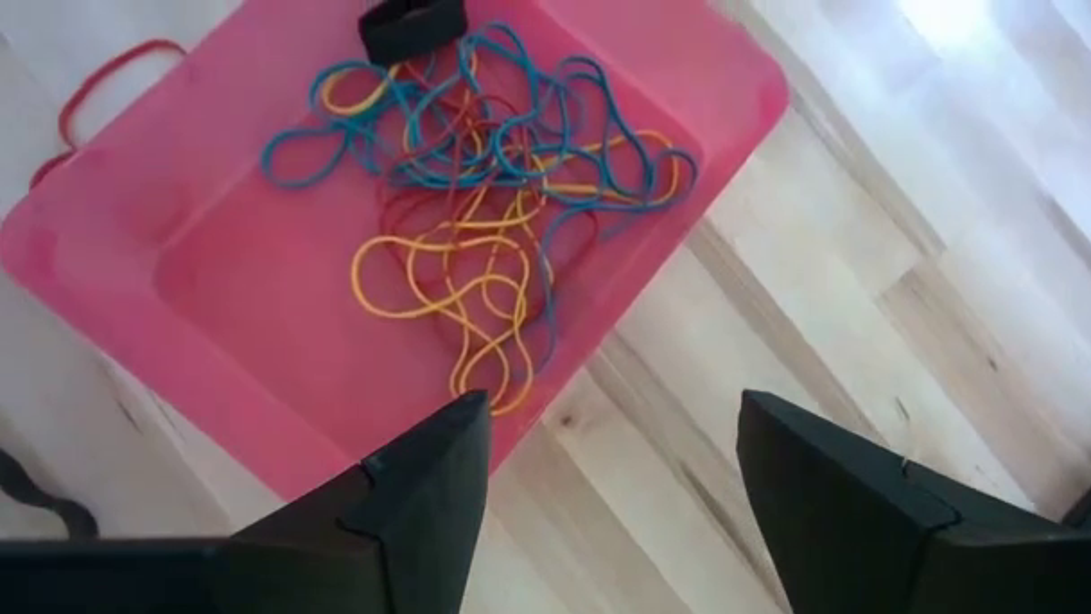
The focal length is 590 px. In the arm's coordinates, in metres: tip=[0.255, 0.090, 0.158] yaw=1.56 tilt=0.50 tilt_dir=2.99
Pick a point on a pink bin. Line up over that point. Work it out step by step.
Pink bin: at (185, 259)
Going straight down, the gripper lands at: (566, 408)
Gap right in the image ≈ -0.176 m
Gap up in the image ≈ 0.068 m
Image right, in the arm's axes = (cos(yaw), sin(yaw)) = (cos(1.56), sin(1.56)) = (0.011, 1.000)
Image up, in the arm's axes = (-sin(yaw), cos(yaw)) = (-1.000, 0.011)
Move = gap right · image right + gap up · image up = -0.176 · (0.011, 1.000) + 0.068 · (-1.000, 0.011) = (-0.070, -0.175) m
Goal = tip + move = (0.255, 0.090) + (-0.070, -0.175) = (0.185, -0.085) m
Length of the move = √((-0.070)² + (-0.175)²) = 0.188 m
Lined up to begin with (within 0.02 m)? 0.188 ≥ 0.02, so no
